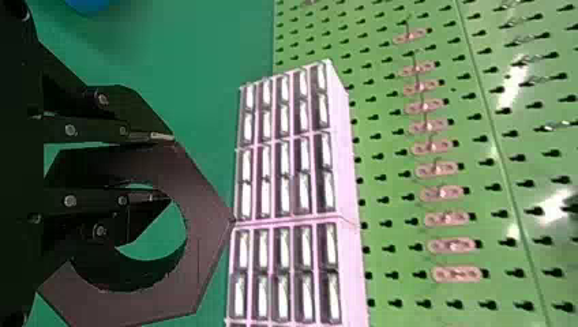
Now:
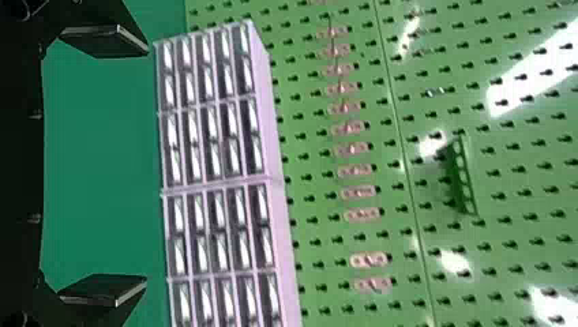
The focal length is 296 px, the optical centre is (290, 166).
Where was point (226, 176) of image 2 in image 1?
[295, 213]
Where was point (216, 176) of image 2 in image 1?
[284, 212]
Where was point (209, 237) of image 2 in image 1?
[271, 279]
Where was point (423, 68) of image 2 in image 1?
[535, 99]
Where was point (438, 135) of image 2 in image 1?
[564, 179]
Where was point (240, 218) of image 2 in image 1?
[306, 260]
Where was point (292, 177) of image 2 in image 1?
[369, 223]
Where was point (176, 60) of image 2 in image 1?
[257, 100]
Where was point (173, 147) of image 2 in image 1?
[246, 181]
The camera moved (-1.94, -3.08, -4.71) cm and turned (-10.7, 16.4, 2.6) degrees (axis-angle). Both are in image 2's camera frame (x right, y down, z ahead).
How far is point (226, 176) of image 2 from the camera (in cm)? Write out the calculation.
Same point in image 1: (295, 213)
Lens distortion: small
With the camera's turn undone = (295, 213) rotated by (10.7, -16.4, -2.6) degrees = (209, 159)
Shift in x = 209 - 226 = -17 px
Pixels from centre = 209 - 290 = -81 px
Depth = (focal length · move right - pixels from centre · move ahead) / shift = (296 · (-1.94) - (-81) · (-4.71)) / (-17) = (-574.24 - 381.51) / (-17) = -955.75 / (-17) = 56.2 cm
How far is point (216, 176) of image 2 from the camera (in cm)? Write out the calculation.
Same point in image 1: (284, 212)
Lens distortion: small
With the camera's turn undone = (284, 212) rotated by (10.7, -16.4, -2.6) degrees = (198, 159)
Shift in x = 198 - 216 = -18 px
Pixels from centre = 198 - 290 = -92 px
Depth = (focal length · move right - pixels from centre · move ahead) / shift = (296 · (-1.94) - (-92) · (-4.71)) / (-18) = (-574.24 - 433.32) / (-18) = -1007.56 / (-18) = 56.0 cm
